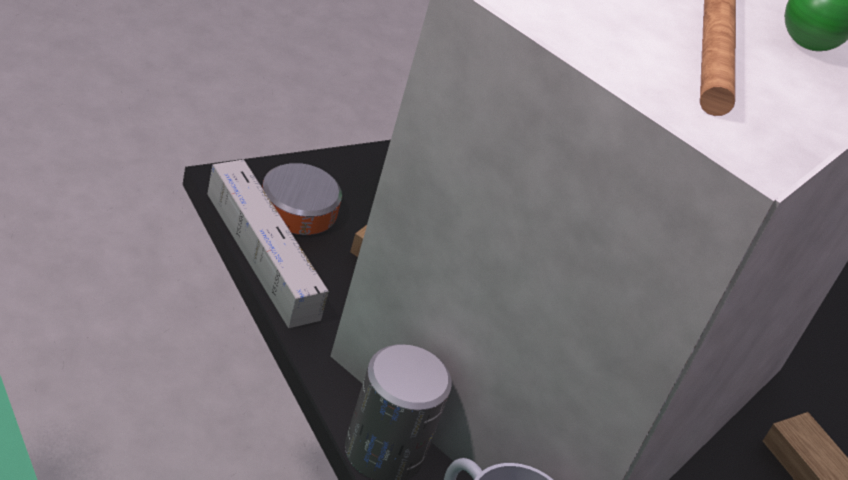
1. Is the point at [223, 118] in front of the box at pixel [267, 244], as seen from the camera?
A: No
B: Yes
A
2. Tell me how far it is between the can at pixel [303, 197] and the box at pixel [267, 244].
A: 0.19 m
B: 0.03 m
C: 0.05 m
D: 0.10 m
D
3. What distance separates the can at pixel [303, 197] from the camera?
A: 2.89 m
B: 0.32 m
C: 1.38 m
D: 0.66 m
C
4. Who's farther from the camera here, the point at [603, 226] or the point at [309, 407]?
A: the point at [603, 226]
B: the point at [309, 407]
B
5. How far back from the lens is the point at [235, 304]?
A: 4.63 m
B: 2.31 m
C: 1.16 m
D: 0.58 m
B
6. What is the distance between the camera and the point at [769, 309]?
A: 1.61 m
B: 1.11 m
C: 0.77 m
B
